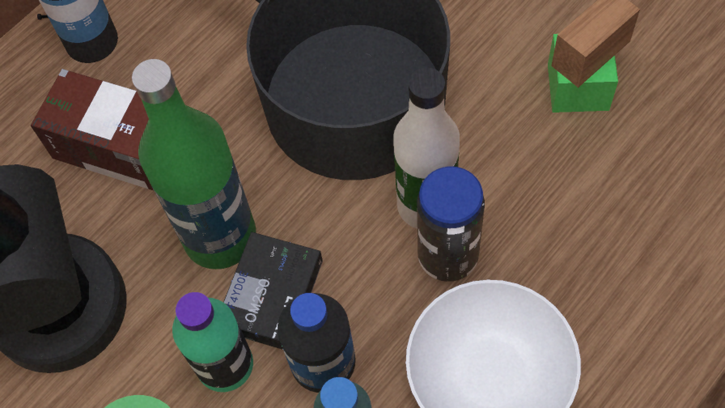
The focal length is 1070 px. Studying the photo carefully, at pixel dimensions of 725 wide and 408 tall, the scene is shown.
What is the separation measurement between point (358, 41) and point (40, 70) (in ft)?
1.165

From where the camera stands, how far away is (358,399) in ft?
2.920

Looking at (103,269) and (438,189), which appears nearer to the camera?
(438,189)

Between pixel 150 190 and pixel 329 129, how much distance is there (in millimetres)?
226

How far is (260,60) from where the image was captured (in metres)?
1.108

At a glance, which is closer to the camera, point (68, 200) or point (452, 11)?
point (68, 200)

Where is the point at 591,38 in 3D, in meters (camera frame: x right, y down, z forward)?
(0.220, -0.160, 1.035)

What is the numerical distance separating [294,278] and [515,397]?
0.237 m

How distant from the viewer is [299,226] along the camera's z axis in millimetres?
1092

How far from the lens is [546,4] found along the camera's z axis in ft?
3.915

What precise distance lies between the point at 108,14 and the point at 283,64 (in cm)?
19.9

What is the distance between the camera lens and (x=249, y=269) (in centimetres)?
104.4

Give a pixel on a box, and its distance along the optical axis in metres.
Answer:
(94, 126), 1.071 metres

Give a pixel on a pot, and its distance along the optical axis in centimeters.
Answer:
[342, 76], 116.2 centimeters

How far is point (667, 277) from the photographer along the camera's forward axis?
1048mm

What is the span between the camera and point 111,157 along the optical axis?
107.6cm

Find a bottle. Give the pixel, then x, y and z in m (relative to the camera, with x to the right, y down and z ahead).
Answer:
(192,172), at (-0.143, -0.027, 0.901)

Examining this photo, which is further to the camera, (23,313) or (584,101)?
(584,101)

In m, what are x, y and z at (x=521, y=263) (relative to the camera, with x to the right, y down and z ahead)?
(0.157, 0.059, 1.062)

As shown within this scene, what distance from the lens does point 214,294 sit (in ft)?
3.494
